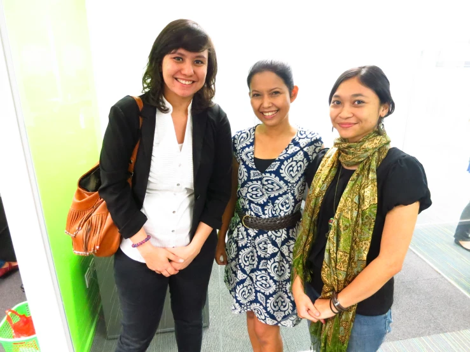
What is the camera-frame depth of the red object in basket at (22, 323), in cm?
141.5
